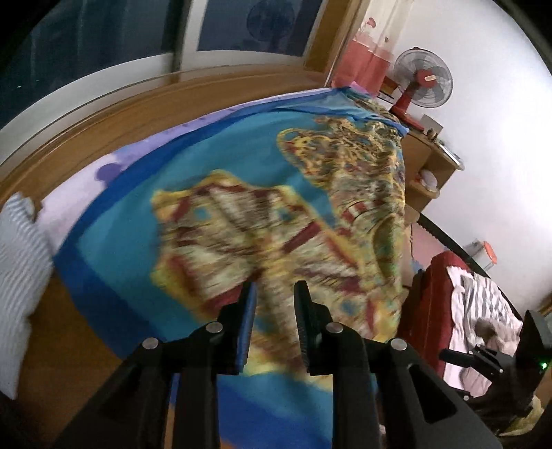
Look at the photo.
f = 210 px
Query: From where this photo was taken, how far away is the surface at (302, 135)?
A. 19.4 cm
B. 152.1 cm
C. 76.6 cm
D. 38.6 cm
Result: D. 38.6 cm
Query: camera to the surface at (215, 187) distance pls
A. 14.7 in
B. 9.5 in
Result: B. 9.5 in
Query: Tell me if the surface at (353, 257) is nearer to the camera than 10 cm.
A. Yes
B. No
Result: B. No
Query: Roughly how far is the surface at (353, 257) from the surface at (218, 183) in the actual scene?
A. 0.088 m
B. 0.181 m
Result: B. 0.181 m
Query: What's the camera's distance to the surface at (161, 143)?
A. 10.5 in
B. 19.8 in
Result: A. 10.5 in
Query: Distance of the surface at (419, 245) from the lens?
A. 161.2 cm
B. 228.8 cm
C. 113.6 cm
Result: A. 161.2 cm
